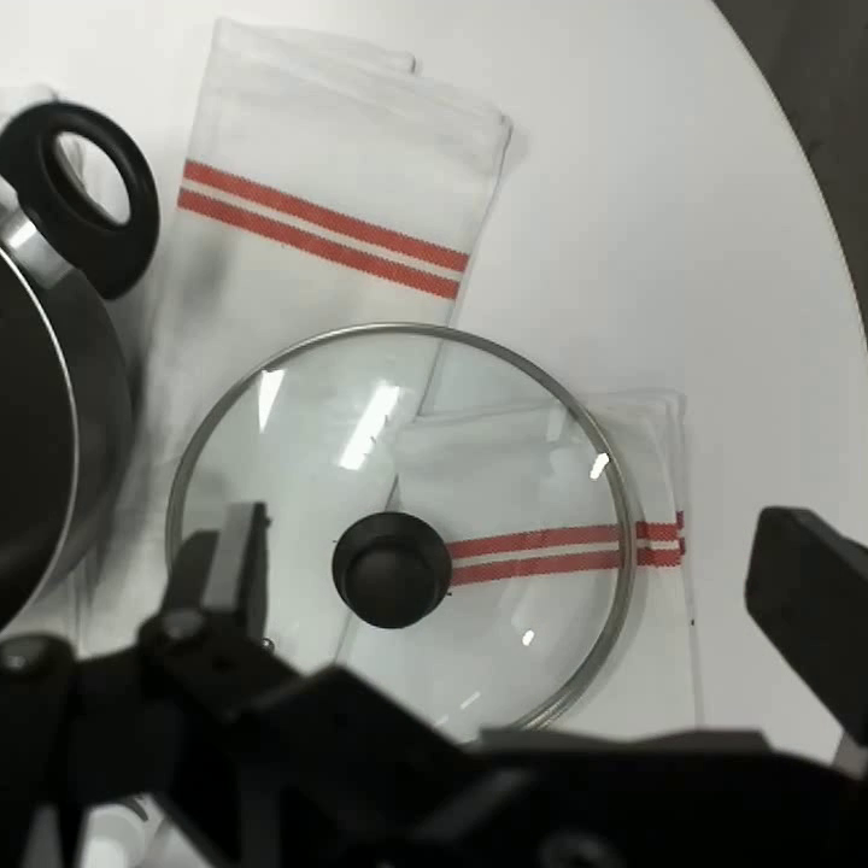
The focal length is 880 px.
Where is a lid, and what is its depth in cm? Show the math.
Location: (426, 462)
Endpoints: (203, 423), (627, 606)
Size in the image = √((627 - 203)² + (606 - 423)²) = 462 px
Actual size ≈ 24.7 cm
Depth = focal length × actual size / size in the image = 880 × 24.7 / 462 = 47.0 cm
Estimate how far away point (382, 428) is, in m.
0.470
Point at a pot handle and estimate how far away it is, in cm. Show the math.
Location: (104, 245)
Endpoints: (27, 109), (146, 266)
Size in the image = √((146 - 27)² + (266 - 109)²) = 197 px
Actual size ≈ 7.8 cm
Depth = focal length × actual size / size in the image = 880 × 7.8 / 197 = 34.8 cm
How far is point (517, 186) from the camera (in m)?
0.450
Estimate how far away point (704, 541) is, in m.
0.466
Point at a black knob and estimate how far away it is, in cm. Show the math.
Location: (393, 556)
Endpoints: (350, 527), (432, 609)
Size in the image = √((432 - 350)² + (609 - 527)²) = 116 px
Actual size ≈ 5.8 cm
Depth = focal length × actual size / size in the image = 880 × 5.8 / 116 = 44.0 cm
